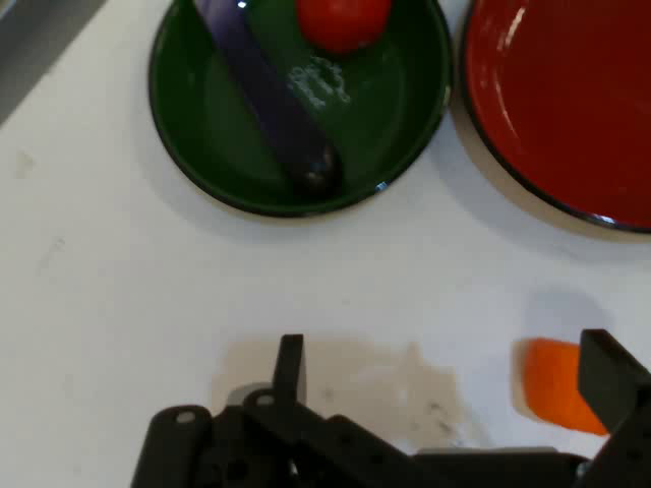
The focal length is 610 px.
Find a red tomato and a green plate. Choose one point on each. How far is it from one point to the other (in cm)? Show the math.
Red tomato: at (341, 20), depth ≈ 42.6 cm
Green plate: at (202, 133), depth ≈ 47.0 cm
Offset in the image plane ≈ 12.5 cm
Depth offset = 47.0 − 42.6 = 4.4 cm
Straight-line distance = √(offset in the image plane² + depth offset²) = √(12.5² + 4.4²) = 13.3 cm
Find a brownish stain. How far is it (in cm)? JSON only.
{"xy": [387, 382], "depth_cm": 42.0}
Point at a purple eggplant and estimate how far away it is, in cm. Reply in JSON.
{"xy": [270, 103], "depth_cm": 44.0}
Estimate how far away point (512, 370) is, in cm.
41.1
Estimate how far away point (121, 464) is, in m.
0.43
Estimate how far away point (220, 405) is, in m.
0.43
